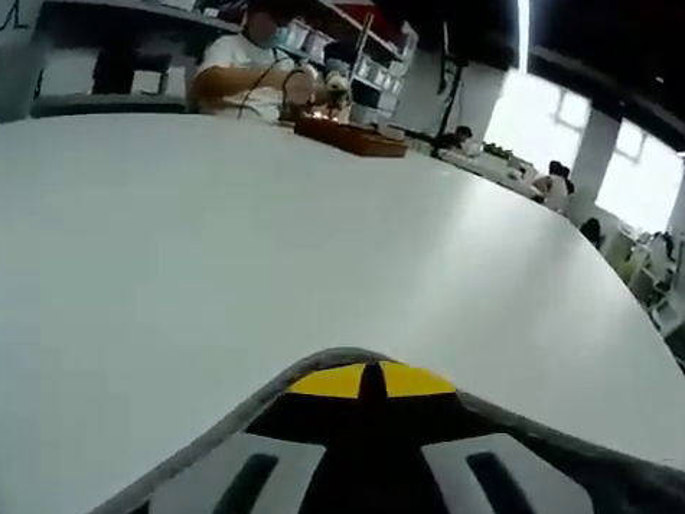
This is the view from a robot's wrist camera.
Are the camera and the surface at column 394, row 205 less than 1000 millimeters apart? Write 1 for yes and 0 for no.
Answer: 1
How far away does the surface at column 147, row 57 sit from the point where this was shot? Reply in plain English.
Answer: From the look of it, the surface at column 147, row 57 is 1522 millimeters from the camera.
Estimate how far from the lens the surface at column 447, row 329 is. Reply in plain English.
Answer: The camera sees the surface at column 447, row 329 at a depth of 194 millimeters.
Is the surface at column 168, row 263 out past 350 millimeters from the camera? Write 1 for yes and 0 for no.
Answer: 0
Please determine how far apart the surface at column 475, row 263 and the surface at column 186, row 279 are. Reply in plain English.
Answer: From the surface at column 475, row 263 to the surface at column 186, row 279 it is 283 millimeters.
